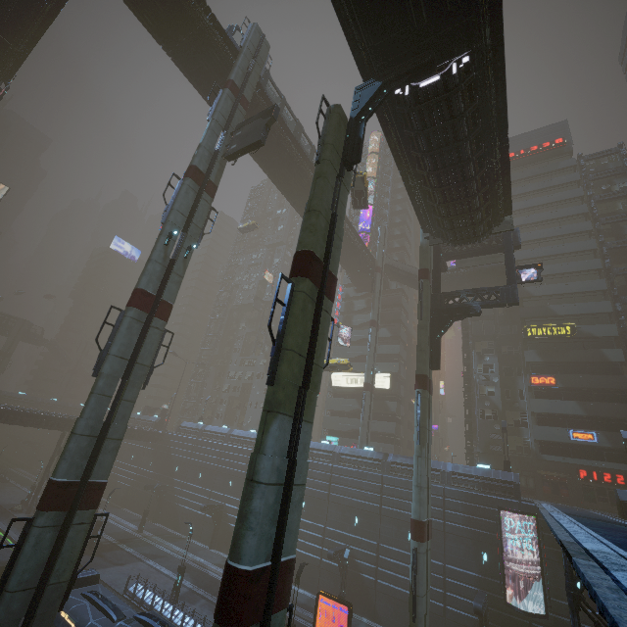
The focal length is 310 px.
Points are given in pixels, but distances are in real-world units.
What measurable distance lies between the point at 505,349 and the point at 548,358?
586cm

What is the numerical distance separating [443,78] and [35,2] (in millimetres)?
32755

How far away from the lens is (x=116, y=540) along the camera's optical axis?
36.5 m

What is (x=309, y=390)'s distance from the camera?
33.1 ft

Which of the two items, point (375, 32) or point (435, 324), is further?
point (435, 324)

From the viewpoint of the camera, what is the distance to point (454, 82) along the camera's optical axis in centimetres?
1395

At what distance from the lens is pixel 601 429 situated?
3306 cm

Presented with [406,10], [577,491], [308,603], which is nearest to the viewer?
[406,10]

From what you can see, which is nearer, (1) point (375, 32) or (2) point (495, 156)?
(1) point (375, 32)

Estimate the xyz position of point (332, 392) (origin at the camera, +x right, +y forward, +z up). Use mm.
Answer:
(3275, 53750, -13521)

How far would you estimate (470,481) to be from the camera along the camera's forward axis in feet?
96.2

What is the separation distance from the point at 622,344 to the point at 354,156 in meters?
43.8

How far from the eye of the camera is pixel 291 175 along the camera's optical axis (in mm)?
36062

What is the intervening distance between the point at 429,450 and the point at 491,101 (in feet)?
68.0

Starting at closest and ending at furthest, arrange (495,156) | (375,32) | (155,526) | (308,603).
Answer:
1. (375,32)
2. (495,156)
3. (308,603)
4. (155,526)

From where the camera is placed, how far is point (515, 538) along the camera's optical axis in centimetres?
2580

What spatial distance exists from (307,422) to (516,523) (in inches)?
1075

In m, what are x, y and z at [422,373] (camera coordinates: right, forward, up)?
(7.85, 22.53, -4.33)

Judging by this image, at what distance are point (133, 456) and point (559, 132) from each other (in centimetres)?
8832

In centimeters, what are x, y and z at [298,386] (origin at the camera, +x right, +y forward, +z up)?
(-47, 962, -224)

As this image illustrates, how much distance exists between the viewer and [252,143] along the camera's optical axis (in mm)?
20016

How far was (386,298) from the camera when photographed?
55.3 metres

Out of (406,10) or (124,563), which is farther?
(124,563)
